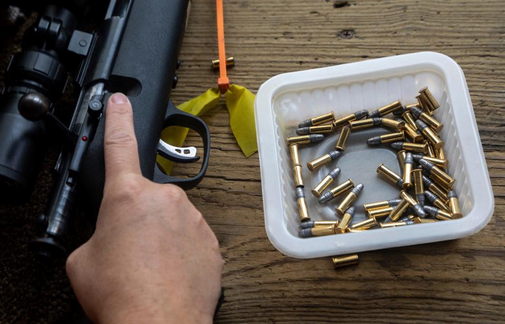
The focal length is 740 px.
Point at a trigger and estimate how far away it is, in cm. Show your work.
Location: (177, 153)
Endpoints: (158, 148), (199, 158)
Size in the image = sqrt((199 - 158)**2 + (158 - 148)**2) = 42 px
Actual size ~ 2.7 cm
Depth = focal length * actual size / size in the image = 740 * 2.7 / 42 = 47.6 cm
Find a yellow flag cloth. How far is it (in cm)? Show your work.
Location: (237, 119)
Endpoints: (161, 138), (253, 108)
Size in the image = sqrt((253 - 161)**2 + (138 - 108)**2) = 97 px
Actual size ~ 6.8 cm
Depth = focal length * actual size / size in the image = 740 * 6.8 / 97 = 51.9 cm
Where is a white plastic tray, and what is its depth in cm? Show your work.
Location: (362, 157)
Endpoints: (261, 161), (477, 136)
Size in the image = sqrt((477 - 261)**2 + (161 - 136)**2) = 217 px
Actual size ~ 14.6 cm
Depth = focal length * actual size / size in the image = 740 * 14.6 / 217 = 49.8 cm
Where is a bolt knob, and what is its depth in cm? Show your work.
Location: (33, 106)
Endpoints: (17, 106), (49, 105)
Size in the image = sqrt((49 - 17)**2 + (106 - 105)**2) = 32 px
Actual size ~ 1.7 cm
Depth = focal length * actual size / size in the image = 740 * 1.7 / 32 = 39.3 cm
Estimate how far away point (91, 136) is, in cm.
43.4
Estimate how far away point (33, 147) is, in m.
0.434
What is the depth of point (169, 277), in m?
0.397
